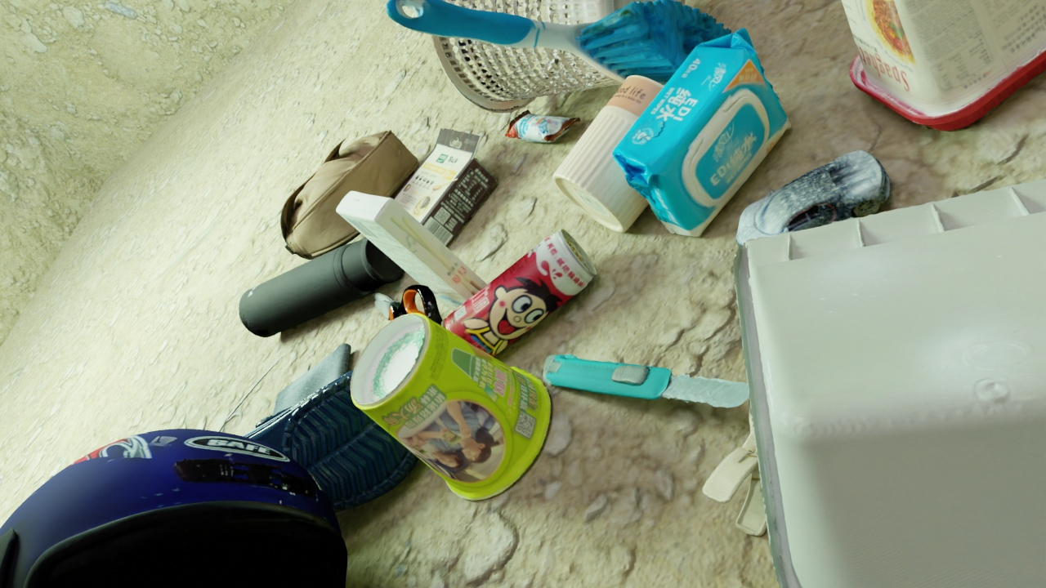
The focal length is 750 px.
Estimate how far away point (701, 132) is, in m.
0.537
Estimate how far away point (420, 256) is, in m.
0.667
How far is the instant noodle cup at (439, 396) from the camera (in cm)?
56.4
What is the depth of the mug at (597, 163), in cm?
64.8
